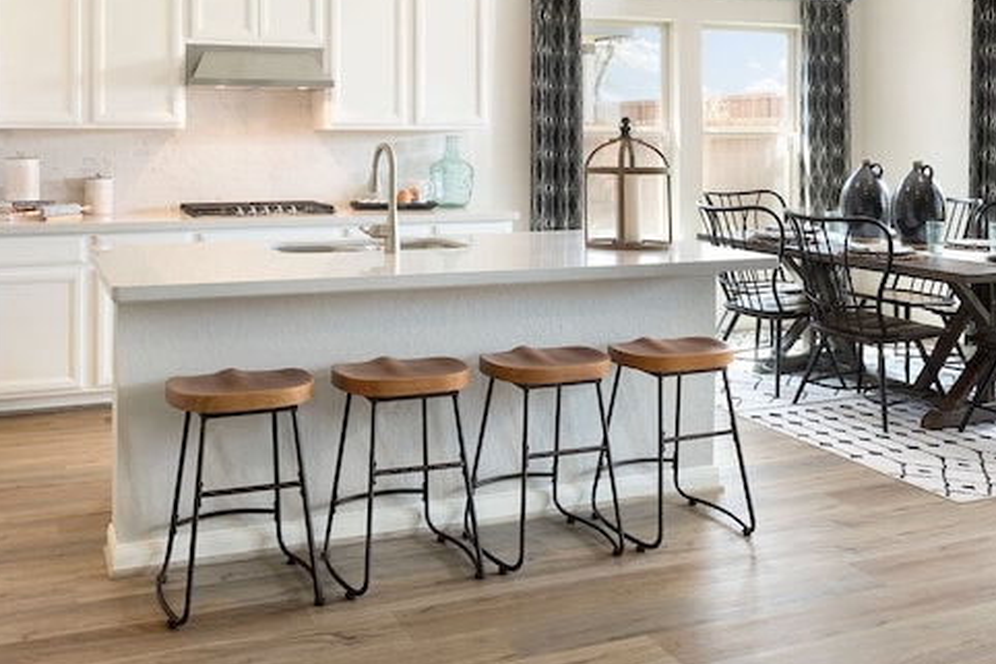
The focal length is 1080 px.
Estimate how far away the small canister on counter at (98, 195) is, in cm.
564.5
